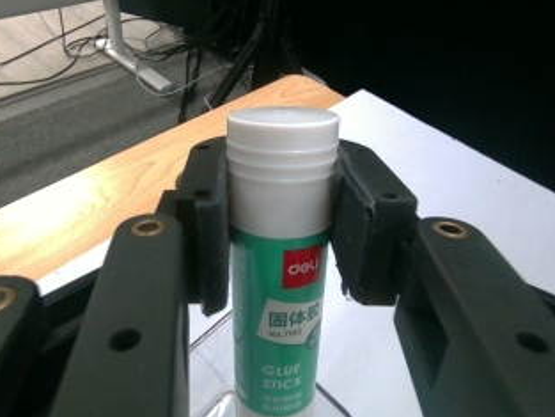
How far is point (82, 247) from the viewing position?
0.292m

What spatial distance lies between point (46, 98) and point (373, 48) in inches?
46.34

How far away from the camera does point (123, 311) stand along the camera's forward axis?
5.6cm

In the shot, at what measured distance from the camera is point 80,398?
0.044 metres

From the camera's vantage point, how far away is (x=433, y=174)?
39.3 cm

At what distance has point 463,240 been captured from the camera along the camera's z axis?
0.078m

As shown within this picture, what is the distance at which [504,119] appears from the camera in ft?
3.309

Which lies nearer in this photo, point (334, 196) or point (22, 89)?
point (334, 196)

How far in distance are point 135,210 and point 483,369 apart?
1.022 ft

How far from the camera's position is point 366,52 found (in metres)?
1.194

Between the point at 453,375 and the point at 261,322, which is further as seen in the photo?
the point at 261,322

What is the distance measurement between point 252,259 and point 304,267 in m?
0.013

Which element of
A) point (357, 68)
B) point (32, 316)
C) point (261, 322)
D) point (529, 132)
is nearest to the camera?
point (32, 316)

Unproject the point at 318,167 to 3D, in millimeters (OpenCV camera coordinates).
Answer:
(10, -10, 98)

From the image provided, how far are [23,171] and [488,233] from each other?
1.249 m

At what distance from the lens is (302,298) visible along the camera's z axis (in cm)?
9.9

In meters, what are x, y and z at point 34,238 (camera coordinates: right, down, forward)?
(-0.191, 0.024, 0.289)
